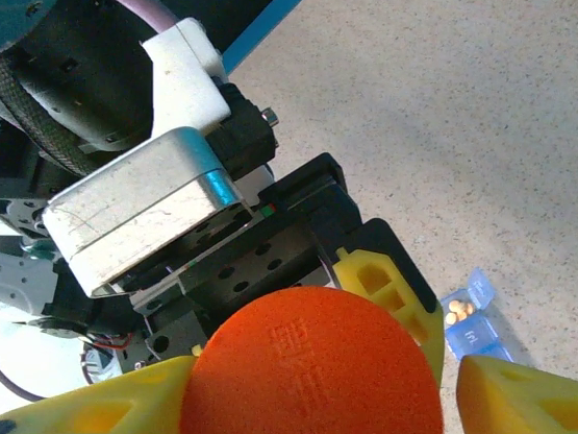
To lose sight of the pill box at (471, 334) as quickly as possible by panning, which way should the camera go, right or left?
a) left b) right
a) left
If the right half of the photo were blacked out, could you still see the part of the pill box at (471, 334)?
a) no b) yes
a) no
